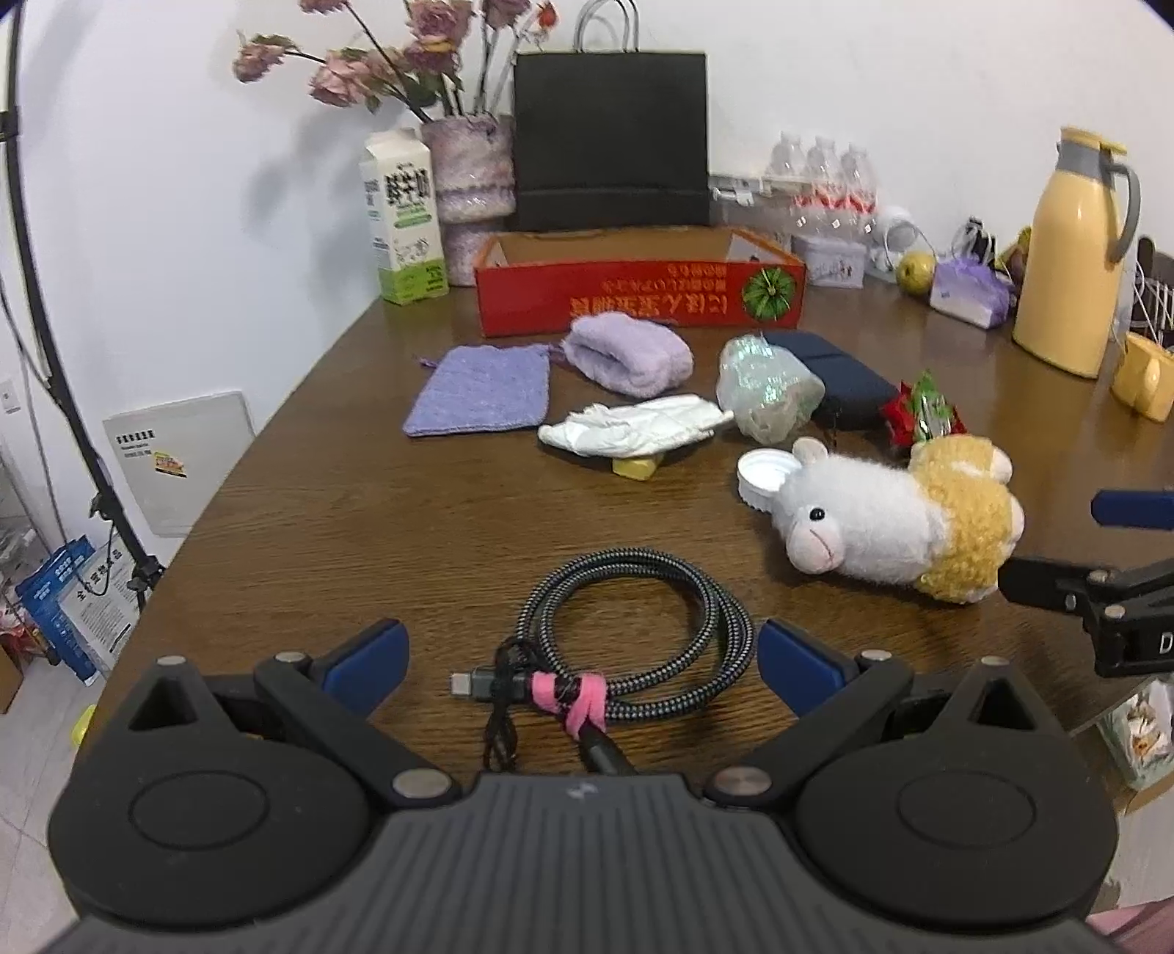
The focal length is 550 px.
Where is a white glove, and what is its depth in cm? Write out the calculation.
Pixel: (658, 425)
Opposite edges: (540, 439), (732, 418)
Apparent size = sqrt((732 - 540)**2 + (439 - 418)**2) = 193 px
Actual size ~ 11.4 cm
Distance = focal length * actual size / apparent size = 550 * 11.4 / 193 = 32.5 cm
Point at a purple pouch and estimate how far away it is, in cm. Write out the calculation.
Pixel: (478, 389)
Opposite edges: (420, 392), (548, 384)
Apparent size = sqrt((548 - 420)**2 + (392 - 384)**2) = 128 px
Actual size ~ 9.7 cm
Distance = focal length * actual size / apparent size = 550 * 9.7 / 128 = 41.7 cm
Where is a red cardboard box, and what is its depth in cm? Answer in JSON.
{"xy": [682, 276], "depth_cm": 48.0}
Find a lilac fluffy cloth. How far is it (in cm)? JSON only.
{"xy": [629, 356], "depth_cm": 36.0}
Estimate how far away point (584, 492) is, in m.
0.295
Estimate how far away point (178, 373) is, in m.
0.821
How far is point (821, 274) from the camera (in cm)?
68.0
